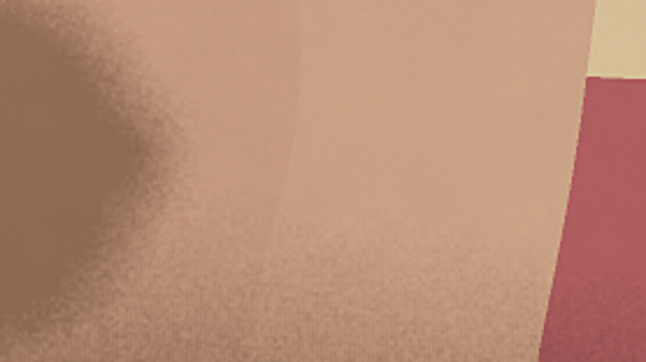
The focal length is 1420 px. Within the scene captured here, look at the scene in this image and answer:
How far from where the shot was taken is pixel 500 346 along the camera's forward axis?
0.241m

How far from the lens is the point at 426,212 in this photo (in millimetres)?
231

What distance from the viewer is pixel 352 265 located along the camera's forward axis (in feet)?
0.764

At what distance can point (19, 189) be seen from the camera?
22.1 cm

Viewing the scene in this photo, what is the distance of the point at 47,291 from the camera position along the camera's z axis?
227 millimetres

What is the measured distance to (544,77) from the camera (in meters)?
0.227

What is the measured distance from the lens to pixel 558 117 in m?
0.229

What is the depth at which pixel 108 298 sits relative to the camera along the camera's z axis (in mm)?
229
